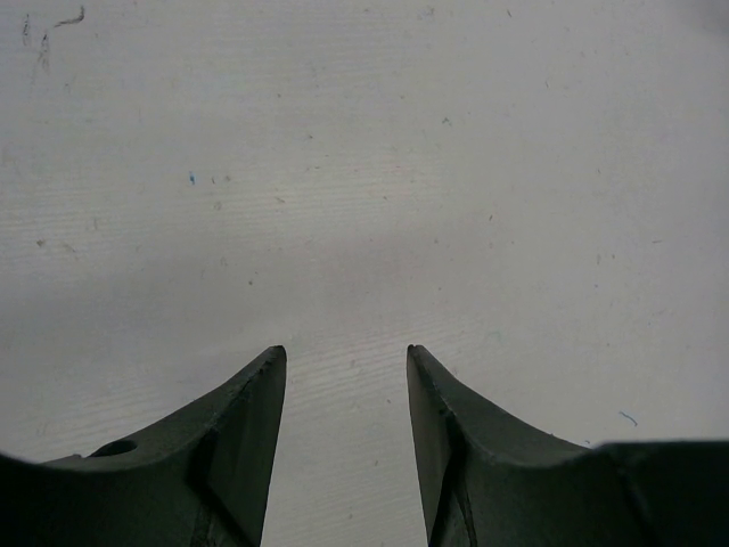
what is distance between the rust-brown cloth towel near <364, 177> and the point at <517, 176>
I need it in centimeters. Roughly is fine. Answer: I can't spot any rust-brown cloth towel.
